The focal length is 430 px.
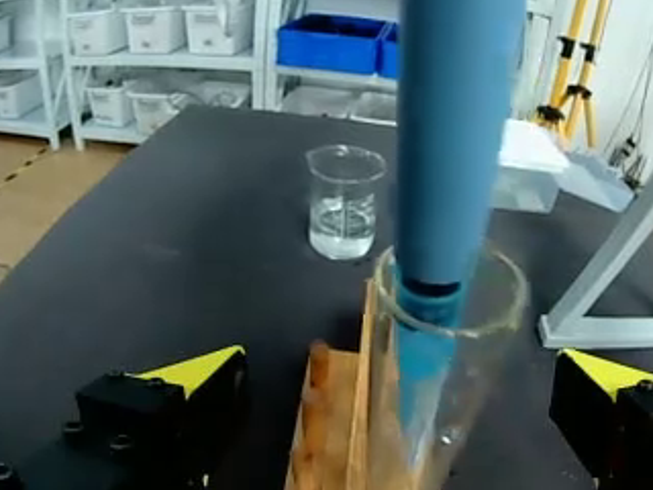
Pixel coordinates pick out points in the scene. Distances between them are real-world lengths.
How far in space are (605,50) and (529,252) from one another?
2.18 meters

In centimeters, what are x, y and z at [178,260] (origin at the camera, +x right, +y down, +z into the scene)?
(-13.3, 1.5, 37.0)

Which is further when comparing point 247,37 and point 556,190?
point 247,37

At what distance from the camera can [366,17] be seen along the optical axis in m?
2.00

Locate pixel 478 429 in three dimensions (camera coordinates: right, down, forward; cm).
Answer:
(9.2, 12.2, 24.7)

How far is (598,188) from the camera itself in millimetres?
431

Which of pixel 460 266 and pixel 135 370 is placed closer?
pixel 460 266

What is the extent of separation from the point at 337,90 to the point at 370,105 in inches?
7.46

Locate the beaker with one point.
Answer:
(345, 203)

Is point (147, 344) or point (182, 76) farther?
point (182, 76)

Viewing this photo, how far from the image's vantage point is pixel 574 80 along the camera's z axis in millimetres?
1774

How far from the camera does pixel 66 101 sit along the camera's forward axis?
2.23m

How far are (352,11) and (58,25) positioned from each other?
1.93m

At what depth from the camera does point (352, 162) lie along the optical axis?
372 mm

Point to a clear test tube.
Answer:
(435,380)

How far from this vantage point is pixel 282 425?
0.831 ft

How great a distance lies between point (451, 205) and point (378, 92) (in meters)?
2.14

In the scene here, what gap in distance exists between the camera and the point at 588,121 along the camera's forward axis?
1.69m

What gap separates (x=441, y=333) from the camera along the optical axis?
0.211ft
